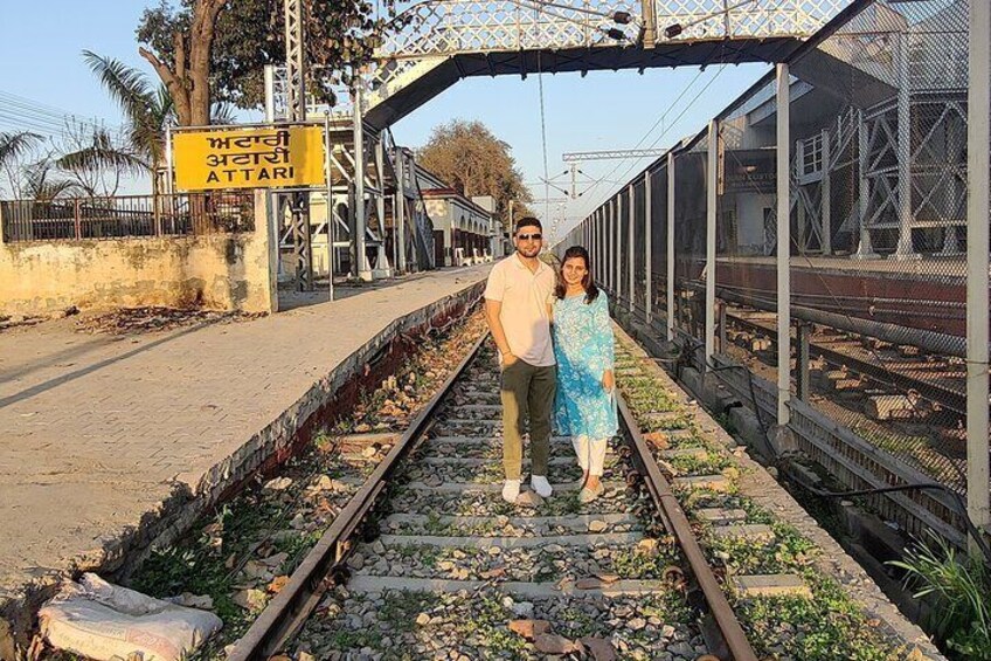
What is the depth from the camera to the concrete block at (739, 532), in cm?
481.6
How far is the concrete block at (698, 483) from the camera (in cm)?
582.0
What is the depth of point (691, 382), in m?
10.15
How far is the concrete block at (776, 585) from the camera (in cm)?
407.8
